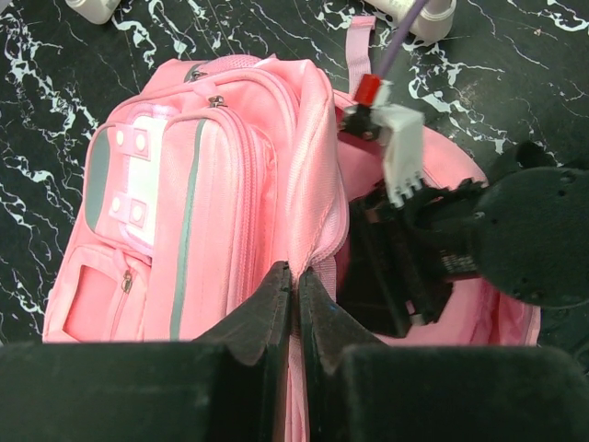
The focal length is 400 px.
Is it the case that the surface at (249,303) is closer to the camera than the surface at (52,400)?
no
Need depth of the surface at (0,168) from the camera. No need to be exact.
53 cm
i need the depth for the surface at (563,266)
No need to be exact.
15 cm
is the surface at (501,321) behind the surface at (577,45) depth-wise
no
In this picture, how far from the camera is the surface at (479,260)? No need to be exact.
17 cm
